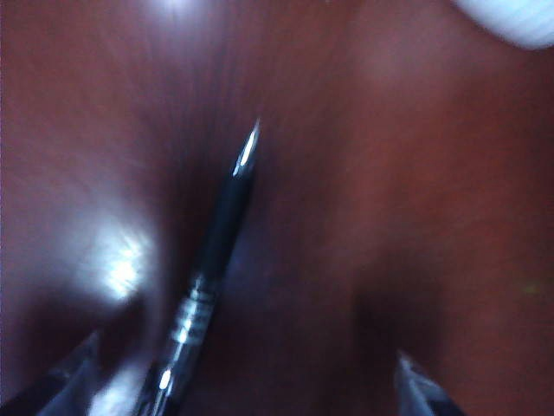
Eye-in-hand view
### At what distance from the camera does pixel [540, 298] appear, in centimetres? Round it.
I'd say 18 cm.

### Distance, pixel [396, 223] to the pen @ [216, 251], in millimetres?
Somewhere around 75 mm.

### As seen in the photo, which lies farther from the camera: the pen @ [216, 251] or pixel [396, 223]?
Pixel [396, 223] is further away.

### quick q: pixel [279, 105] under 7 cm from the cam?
No

